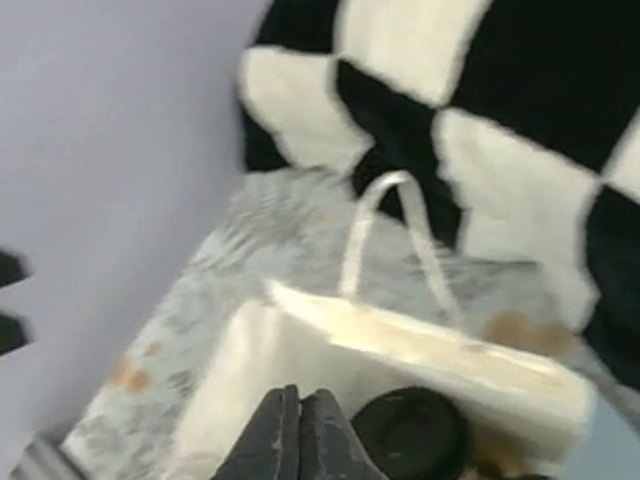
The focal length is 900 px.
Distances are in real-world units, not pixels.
For the log: distance between the point at x=302, y=233 and the point at x=246, y=294? Tell me briefly. ~8.4 cm
What depth would a depth sensor at the camera report for the point at x=422, y=107? Tell me briefly. Around 68.5 cm.
What depth would a depth sensor at the camera report for the point at x=302, y=233? Tell me briefly. Roughly 91.5 cm from the viewpoint.
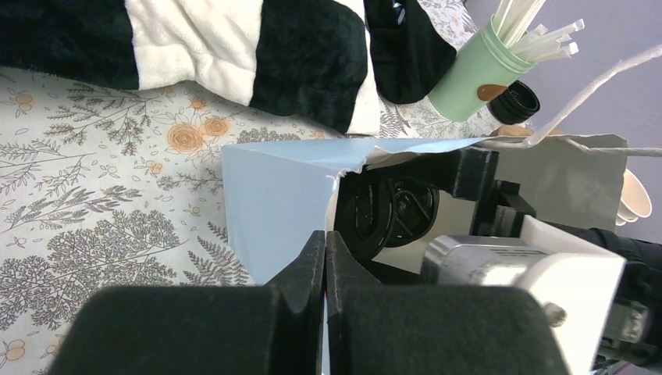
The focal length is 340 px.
For the log: distance between the point at x=439, y=250 and the point at x=506, y=48? Tell me briefly. ~51.7 cm
What depth would a depth sensor at the camera report for the point at x=506, y=48? Tell me briefly. Around 49.8 cm.
What depth would a depth sensor at the camera report for the point at x=471, y=127? Tell me briefly. Roughly 64.9 cm from the viewpoint.
